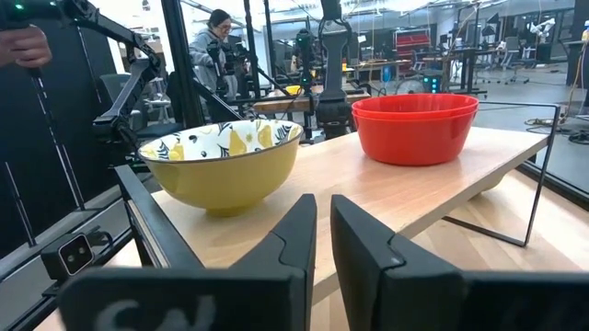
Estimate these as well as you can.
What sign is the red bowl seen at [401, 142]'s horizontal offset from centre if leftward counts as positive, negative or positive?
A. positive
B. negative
B
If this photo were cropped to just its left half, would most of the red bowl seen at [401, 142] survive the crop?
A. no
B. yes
A
